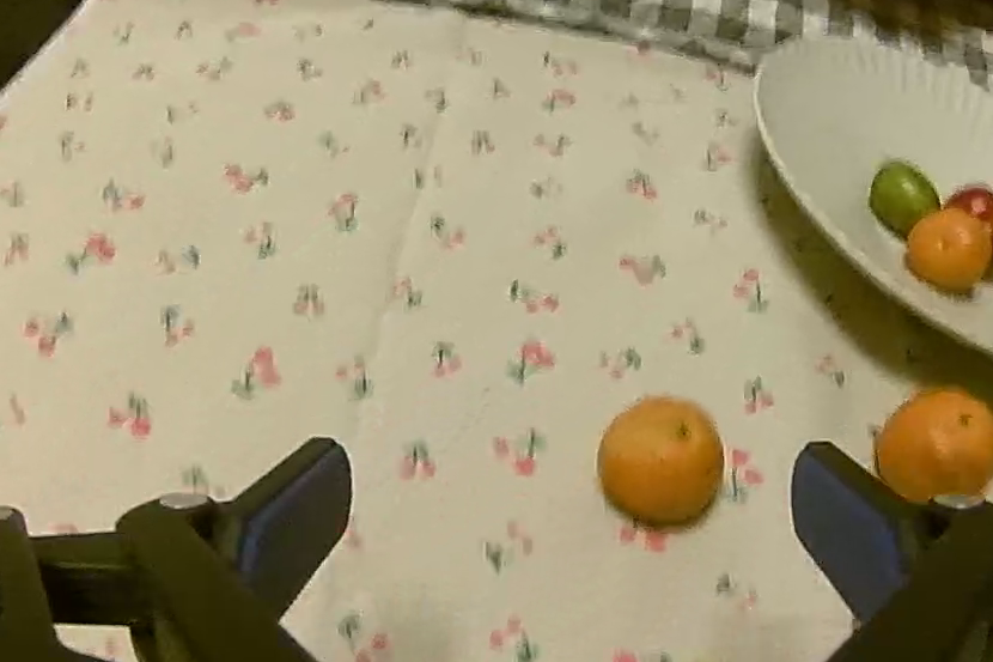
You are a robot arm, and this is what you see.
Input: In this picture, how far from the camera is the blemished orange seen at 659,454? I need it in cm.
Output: 23.7 centimeters.
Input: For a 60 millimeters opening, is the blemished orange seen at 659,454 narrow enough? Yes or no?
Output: Yes.
